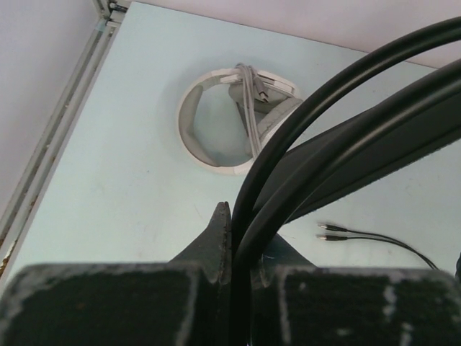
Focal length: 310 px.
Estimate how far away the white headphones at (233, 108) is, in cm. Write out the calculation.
Real span: about 16.9 cm
Endpoints: (194, 159), (263, 71)
Apparent span = sqrt((263 - 194)^2 + (159 - 71)^2) = 112 px
Depth = focal length * real span / apparent span = 310 * 16.9 / 112 = 46.8 cm
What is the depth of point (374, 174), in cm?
8.2
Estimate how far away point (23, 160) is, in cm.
52.1
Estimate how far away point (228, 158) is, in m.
0.52
